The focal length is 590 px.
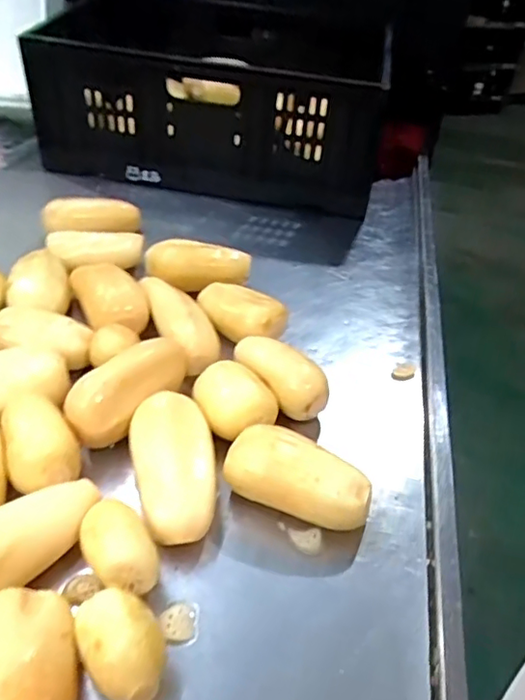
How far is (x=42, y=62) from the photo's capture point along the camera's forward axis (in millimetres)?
1033

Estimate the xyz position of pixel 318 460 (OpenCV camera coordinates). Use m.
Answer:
(0.056, 0.109, 0.581)

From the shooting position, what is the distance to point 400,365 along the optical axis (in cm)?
77.3

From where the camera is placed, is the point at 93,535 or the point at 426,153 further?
the point at 426,153

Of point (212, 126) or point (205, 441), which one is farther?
point (212, 126)

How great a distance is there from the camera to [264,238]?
3.367 ft

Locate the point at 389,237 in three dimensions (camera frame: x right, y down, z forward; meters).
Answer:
(0.226, -0.199, 1.055)

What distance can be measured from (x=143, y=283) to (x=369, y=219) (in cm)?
47.9

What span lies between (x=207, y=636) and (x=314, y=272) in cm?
59.3

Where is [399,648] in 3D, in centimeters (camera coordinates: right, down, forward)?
(11.8, 25.8, 50.0)

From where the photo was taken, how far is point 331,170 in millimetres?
1132

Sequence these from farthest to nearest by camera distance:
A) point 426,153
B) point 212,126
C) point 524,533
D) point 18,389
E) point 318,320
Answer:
point 524,533
point 426,153
point 212,126
point 318,320
point 18,389

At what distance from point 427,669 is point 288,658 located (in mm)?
117

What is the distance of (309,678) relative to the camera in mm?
483

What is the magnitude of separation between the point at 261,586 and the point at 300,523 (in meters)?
0.07

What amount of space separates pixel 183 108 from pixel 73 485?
0.73m

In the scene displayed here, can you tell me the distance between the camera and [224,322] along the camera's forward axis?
77.4cm

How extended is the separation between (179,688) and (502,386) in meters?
1.81

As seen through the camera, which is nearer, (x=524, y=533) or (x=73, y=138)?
(x=73, y=138)

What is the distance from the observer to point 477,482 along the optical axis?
66.17 inches

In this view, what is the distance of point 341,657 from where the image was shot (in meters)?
0.50

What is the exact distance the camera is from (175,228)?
104.1cm

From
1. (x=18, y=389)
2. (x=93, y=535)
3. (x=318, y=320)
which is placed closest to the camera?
(x=93, y=535)
